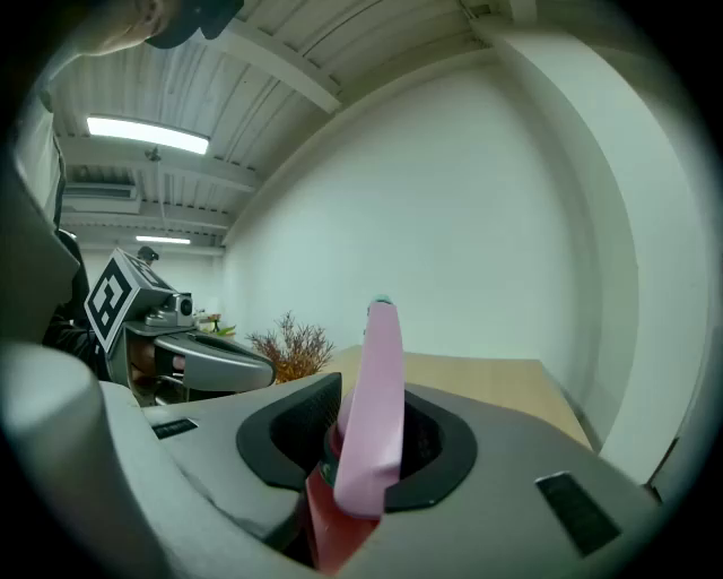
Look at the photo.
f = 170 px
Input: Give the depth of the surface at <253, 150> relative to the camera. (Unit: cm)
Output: 201.0 cm
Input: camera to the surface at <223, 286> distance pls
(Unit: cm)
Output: 444.7 cm
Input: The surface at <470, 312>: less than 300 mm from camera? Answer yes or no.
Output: no
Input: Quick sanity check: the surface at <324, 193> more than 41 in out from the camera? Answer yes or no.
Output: yes
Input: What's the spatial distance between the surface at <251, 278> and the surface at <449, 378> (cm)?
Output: 300.8 cm
